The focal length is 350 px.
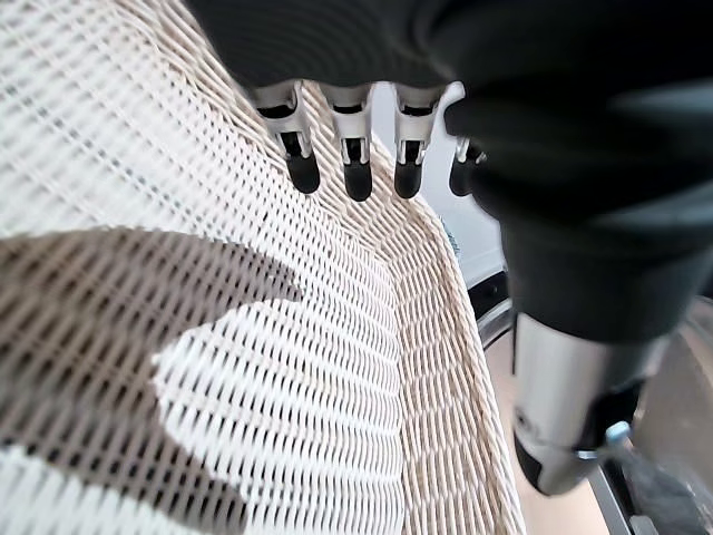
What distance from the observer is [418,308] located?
1.004ft

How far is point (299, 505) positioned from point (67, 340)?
4.51 inches

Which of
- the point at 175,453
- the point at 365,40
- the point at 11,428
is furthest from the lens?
the point at 175,453

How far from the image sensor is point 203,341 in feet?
0.506

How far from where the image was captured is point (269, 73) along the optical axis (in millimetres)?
78

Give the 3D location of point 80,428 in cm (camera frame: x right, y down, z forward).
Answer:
(-8.9, 4.4, 11.0)

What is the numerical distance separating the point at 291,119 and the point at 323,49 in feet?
0.174

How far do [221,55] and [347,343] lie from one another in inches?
7.24

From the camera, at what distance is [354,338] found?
0.245 m

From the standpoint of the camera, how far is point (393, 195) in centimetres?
30.0

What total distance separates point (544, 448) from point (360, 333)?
0.178 m

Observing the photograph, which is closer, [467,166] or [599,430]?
[599,430]

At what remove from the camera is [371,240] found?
1.041ft

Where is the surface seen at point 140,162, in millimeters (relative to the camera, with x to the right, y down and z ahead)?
(-107, -60, 167)

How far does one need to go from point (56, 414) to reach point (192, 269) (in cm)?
7.6

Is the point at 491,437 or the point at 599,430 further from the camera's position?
the point at 491,437

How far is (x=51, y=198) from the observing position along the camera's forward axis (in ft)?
0.426

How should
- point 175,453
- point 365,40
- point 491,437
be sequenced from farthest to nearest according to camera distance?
point 491,437, point 175,453, point 365,40

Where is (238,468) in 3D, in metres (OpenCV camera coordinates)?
(-0.051, 0.075, 0.144)

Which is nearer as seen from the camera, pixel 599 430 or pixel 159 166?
pixel 599 430

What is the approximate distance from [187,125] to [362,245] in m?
0.160

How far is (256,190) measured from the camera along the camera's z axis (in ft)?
0.748

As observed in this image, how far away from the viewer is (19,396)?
0.101 meters
